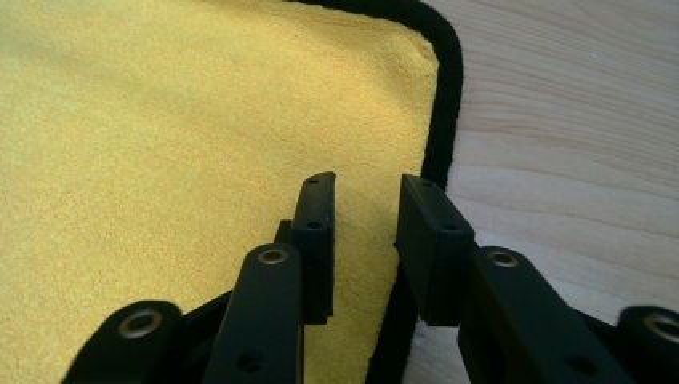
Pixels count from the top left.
| the spot at (21, 108) → the cloth at (160, 120) length | 51 mm. |
| depth at the spot at (116, 279) | 106 mm. |
| more distant of the cloth at (160, 120) / the spot at (418, 269) | The cloth at (160, 120). |
| the spot at (21, 108) camera distance | 129 mm. |
